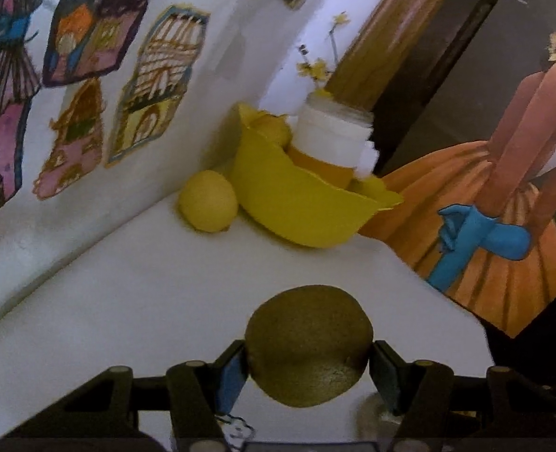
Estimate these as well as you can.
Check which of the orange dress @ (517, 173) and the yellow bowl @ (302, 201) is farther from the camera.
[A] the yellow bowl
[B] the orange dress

[B] the orange dress

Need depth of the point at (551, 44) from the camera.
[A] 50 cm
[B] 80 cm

[A] 50 cm

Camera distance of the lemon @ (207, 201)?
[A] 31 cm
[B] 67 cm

[A] 31 cm

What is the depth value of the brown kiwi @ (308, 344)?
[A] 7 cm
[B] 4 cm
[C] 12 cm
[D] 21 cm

[C] 12 cm

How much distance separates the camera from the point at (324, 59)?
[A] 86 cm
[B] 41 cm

[B] 41 cm

